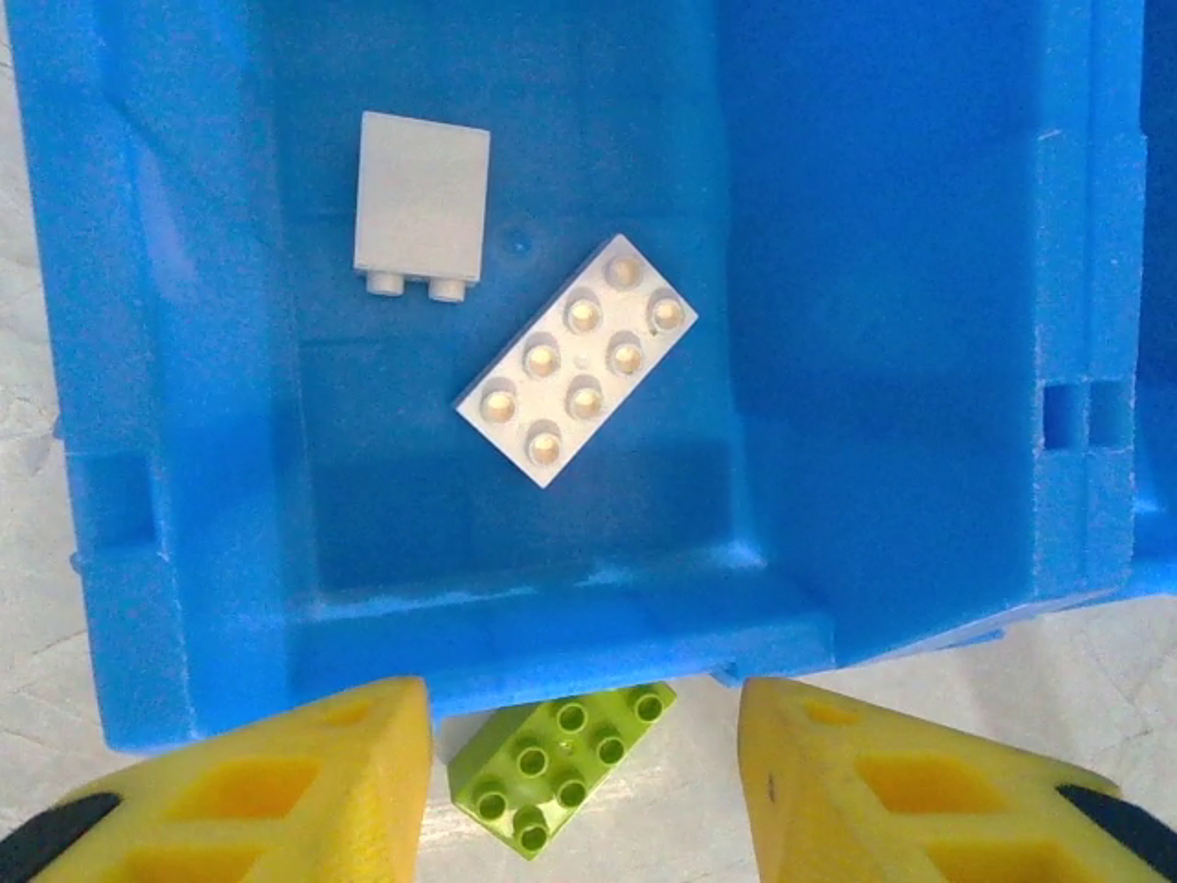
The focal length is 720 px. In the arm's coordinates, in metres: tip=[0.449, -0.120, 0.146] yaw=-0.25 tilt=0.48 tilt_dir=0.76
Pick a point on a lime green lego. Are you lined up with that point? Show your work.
Lime green lego: at (534, 764)
Going straight down, the gripper lands at: (470, 547)
Error right in the picture ≈ 0.014 m
Error up in the picture ≈ -0.059 m
Picture right, in the arm's axes = (cos(yaw), sin(yaw)) = (cos(-0.25), sin(-0.25)) = (0.969, -0.247)
Picture up, in the arm's axes = (-sin(yaw), cos(yaw)) = (0.247, 0.969)
Move = error right × picture right + error up × picture up = 0.014 × (0.969, -0.247) + (-0.059) × (0.247, 0.969) = (-0.001, -0.061) m
Goal = tip + move = (0.449, -0.120) + (-0.001, -0.061) = (0.448, -0.181) m
Distance to move = √((-0.001)² + (-0.061)²) = 0.061 m
Lined up (within 0.02 m)? 0.061 ≥ 0.02, so no
